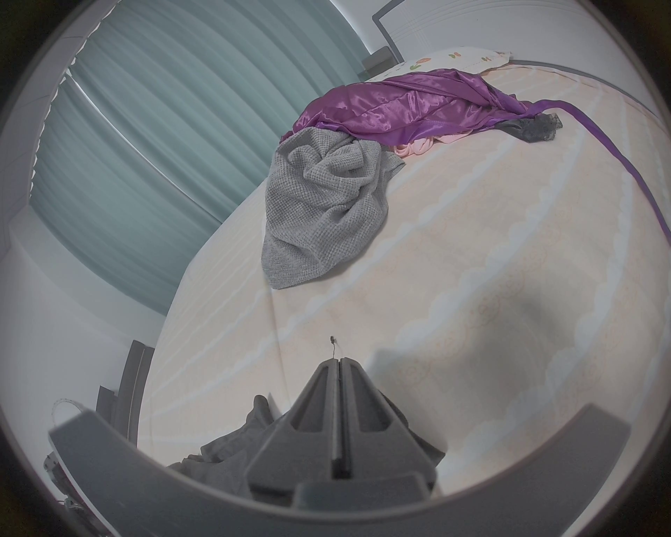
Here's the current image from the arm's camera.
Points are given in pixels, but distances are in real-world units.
1. What's the length of the vector from the point at (x=313, y=221) to the point at (x=389, y=276)? Answer in a sentence.
It comes to 9.2 cm.
2. I wonder if the point at (x=313, y=221) is further away from the camera than the point at (x=299, y=122). Reply YES or NO.
NO.
3. What is the distance between the camera and the point at (x=319, y=228)? Answer in a sentence.
The depth is 15.4 cm.
